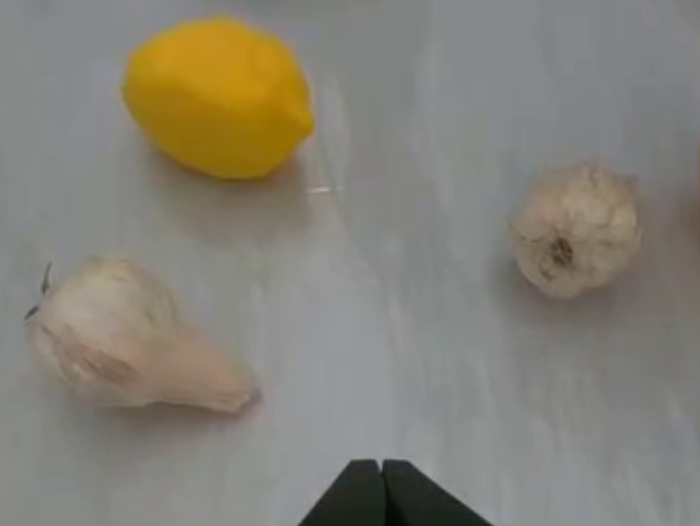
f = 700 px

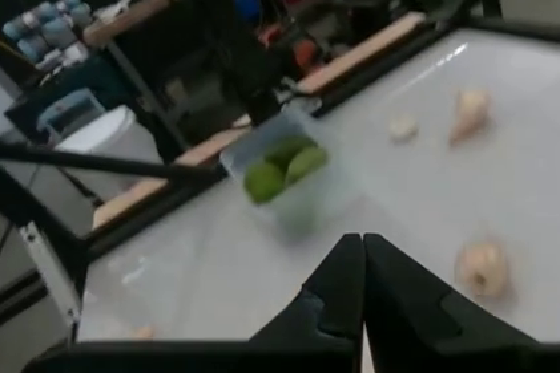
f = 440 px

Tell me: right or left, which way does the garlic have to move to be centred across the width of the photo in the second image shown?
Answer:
left
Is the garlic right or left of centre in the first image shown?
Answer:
left
